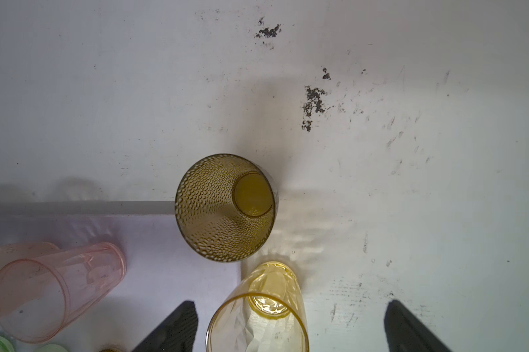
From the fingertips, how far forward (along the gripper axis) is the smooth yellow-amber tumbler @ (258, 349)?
Roughly 6.6 centimeters.
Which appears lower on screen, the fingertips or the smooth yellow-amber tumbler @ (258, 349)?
In the picture, the smooth yellow-amber tumbler @ (258, 349) appears lower than the fingertips.
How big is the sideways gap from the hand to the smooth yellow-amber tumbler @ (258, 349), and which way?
My estimate is 3.1 centimeters left.
